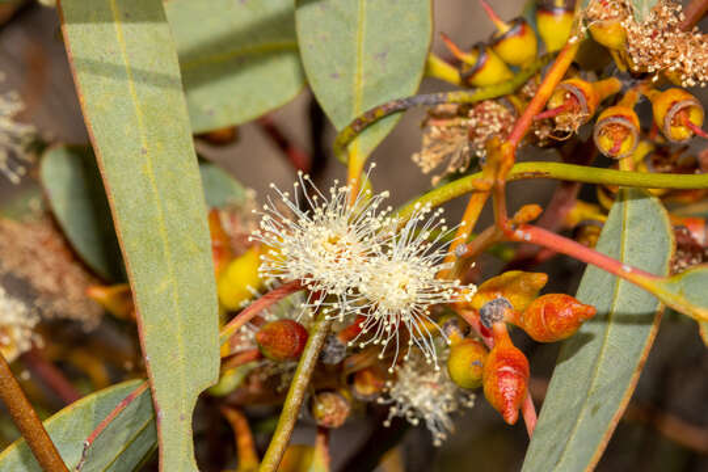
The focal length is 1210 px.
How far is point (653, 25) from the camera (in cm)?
14.9
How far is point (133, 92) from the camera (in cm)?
15.2
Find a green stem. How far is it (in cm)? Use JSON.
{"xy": [432, 101], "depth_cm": 16.4}
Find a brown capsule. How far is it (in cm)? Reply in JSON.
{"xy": [505, 375], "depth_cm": 13.8}
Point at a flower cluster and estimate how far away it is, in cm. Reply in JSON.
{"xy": [361, 261], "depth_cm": 15.4}
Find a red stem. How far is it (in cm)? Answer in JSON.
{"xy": [578, 252], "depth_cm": 14.3}
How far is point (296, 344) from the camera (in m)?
0.153
